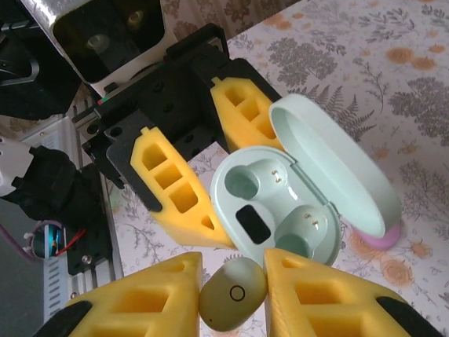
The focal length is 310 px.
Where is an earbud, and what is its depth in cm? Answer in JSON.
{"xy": [235, 291], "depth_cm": 8.0}
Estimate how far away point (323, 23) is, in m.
0.62
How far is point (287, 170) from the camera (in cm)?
12.9
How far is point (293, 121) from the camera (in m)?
0.12
